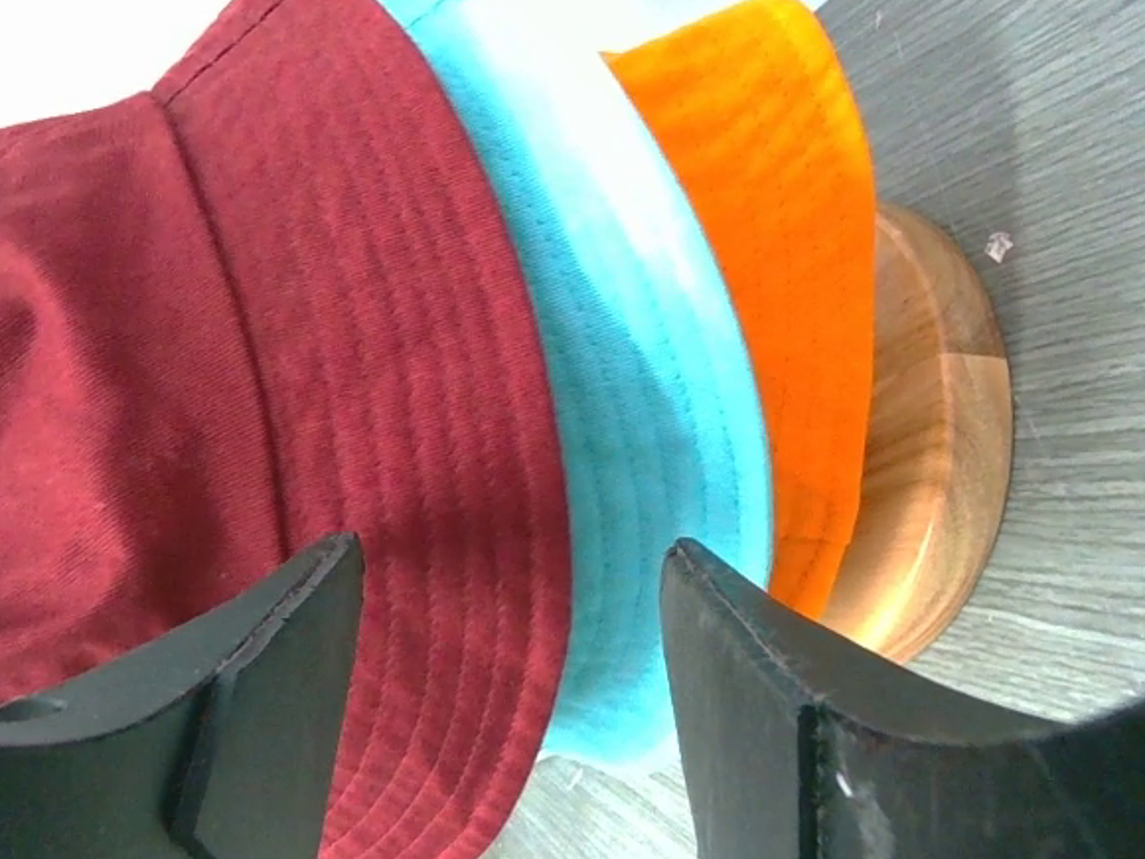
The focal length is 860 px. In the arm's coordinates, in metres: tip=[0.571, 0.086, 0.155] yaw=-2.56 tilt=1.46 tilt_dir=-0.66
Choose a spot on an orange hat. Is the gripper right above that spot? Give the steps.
Orange hat: at (733, 85)
Spot straight below the gripper: (1076, 593)
Offset right in the picture ≈ 0.025 m (as if seen from straight overhead; perspective puts the point's pixel left of the landing spot)
Offset up in the picture ≈ 0.093 m
Picture right, in the arm's axes = (cos(yaw), sin(yaw)) = (cos(-2.56), sin(-2.56)) = (-0.836, -0.549)
Picture up, in the arm's axes = (-sin(yaw), cos(yaw)) = (0.549, -0.836)
Move = offset right × picture right + offset up × picture up = 0.025 × (-0.836, -0.549) + 0.093 × (0.549, -0.836) = (0.030, -0.091) m
New position = tip + move = (0.571, 0.086) + (0.030, -0.091) = (0.601, -0.005) m
Distance to move = √(0.030² + (-0.091)²) = 0.096 m
Lined up (within 0.02 m)? 0.096 ≥ 0.02, so no
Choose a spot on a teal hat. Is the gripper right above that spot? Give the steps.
Teal hat: at (646, 356)
Spot straight below the gripper: (1076, 593)
Offset right in the picture ≈ 0.014 m (as if seen from straight overhead; perspective puts the point's pixel left of the landing spot)
Offset up in the picture ≈ 0.035 m
Picture right, in the arm's axes = (cos(yaw), sin(yaw)) = (cos(-2.56), sin(-2.56)) = (-0.836, -0.549)
Picture up, in the arm's axes = (-sin(yaw), cos(yaw)) = (0.549, -0.836)
Move = offset right × picture right + offset up × picture up = 0.014 × (-0.836, -0.549) + 0.035 × (0.549, -0.836) = (0.008, -0.037) m
New position = tip + move = (0.571, 0.086) + (0.008, -0.037) = (0.579, 0.049) m
Distance to move = √(0.008² + (-0.037)²) = 0.038 m
Lined up (within 0.02 m)? 0.038 ≥ 0.02, so no
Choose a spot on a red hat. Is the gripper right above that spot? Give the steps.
Red hat: at (123, 346)
Spot straight below the gripper: (1076, 593)
Offset right in the picture ≈ -0.018 m
Offset up in the picture ≈ 0.037 m
Picture right, in the arm's axes = (cos(yaw), sin(yaw)) = (cos(-2.56), sin(-2.56)) = (-0.836, -0.549)
Picture up, in the arm's axes = (-sin(yaw), cos(yaw)) = (0.549, -0.836)
Move = offset right × picture right + offset up × picture up = -0.018 × (-0.836, -0.549) + 0.037 × (0.549, -0.836) = (0.035, -0.021) m
New position = tip + move = (0.571, 0.086) + (0.035, -0.021) = (0.606, 0.065) m
Distance to move = √(0.035² + (-0.021)²) = 0.041 m
Lined up (within 0.02 m)? 0.041 ≥ 0.02, so no
